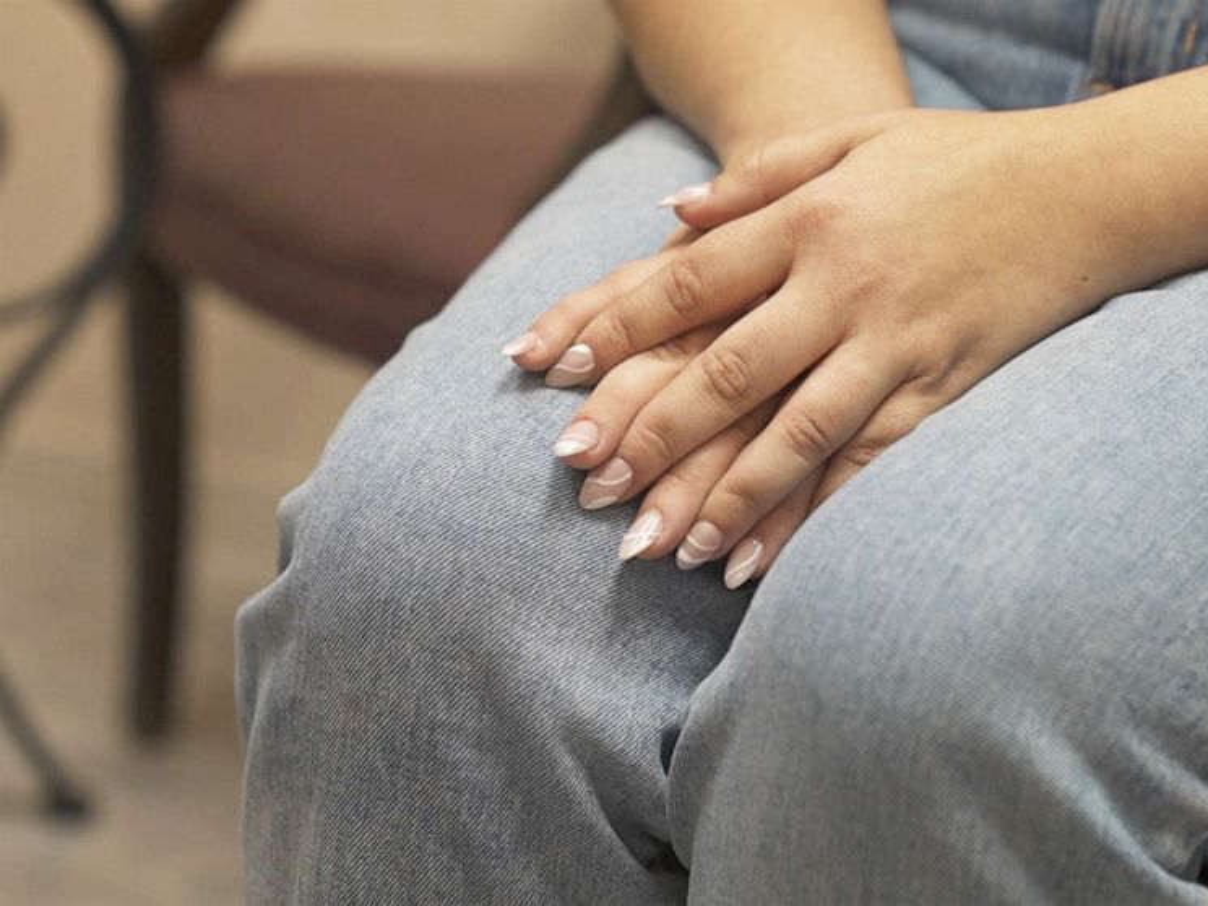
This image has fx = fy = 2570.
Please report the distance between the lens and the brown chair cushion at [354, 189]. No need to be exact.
1.87 m
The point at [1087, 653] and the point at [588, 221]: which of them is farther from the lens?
the point at [588, 221]
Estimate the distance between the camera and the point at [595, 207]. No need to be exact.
1.18 m
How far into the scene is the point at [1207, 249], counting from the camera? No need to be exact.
1.06 m
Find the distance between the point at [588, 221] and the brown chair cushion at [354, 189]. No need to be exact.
0.75 m
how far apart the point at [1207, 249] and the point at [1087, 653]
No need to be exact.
0.21 m
